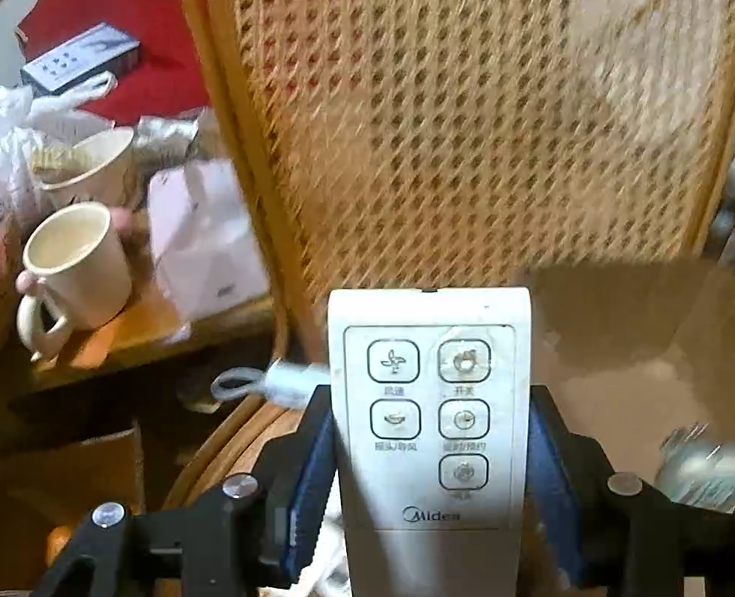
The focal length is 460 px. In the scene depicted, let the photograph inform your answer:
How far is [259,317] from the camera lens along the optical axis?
0.414m

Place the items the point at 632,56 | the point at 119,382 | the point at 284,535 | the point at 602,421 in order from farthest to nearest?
the point at 119,382
the point at 602,421
the point at 632,56
the point at 284,535

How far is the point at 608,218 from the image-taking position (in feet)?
1.012

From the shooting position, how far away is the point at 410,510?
0.109m

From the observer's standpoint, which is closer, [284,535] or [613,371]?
[284,535]

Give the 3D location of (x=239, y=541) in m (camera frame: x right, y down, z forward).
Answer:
(-0.023, 0.041, 0.069)

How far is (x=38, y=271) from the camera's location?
34.3 cm

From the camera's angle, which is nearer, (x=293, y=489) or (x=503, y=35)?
(x=293, y=489)

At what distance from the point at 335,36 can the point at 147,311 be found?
0.312 metres

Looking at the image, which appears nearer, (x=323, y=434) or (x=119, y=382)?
(x=323, y=434)

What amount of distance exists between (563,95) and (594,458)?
262 mm

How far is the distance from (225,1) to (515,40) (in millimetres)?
184

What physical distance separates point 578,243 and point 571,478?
0.284 m

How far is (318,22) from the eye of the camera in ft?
0.797

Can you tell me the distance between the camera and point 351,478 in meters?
0.111

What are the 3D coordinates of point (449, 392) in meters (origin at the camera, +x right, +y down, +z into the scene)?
(0.019, 0.023, 0.108)

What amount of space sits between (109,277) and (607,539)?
0.449 m

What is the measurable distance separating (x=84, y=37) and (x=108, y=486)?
4.693 ft

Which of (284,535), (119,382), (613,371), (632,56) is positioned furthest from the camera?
(119,382)

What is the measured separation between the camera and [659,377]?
30.8cm

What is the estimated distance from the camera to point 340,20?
243 mm

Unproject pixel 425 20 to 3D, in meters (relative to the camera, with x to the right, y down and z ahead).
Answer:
(0.031, -0.170, 0.245)

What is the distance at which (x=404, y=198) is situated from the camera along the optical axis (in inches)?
12.20
